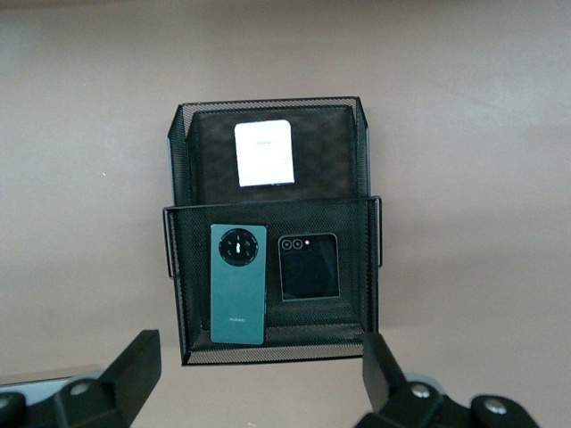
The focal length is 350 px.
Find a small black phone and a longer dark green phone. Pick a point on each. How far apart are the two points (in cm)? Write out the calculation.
Small black phone: pixel (309, 266), depth ≈ 42.5 cm
Longer dark green phone: pixel (239, 283), depth ≈ 43.1 cm
Gap across the image ≈ 8.9 cm
Depth gap = 43.1 - 42.5 = 0.6 cm
Straight-line distance = √(gap across the image² + depth gap²) = √(8.9² + 0.6²) = 8.9 cm
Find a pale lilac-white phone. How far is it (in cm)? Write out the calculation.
Location: (265, 153)
Edges: (262, 121), (266, 185)
Size in the image = √((266 - 262)² + (185 - 121)²) = 64 px
Real size ≈ 9.7 cm
Distance = focal length · real size / size in the image = 350 · 9.7 / 64 = 53.0 cm
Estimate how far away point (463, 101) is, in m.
0.54
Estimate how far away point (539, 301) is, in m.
0.58
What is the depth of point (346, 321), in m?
0.53
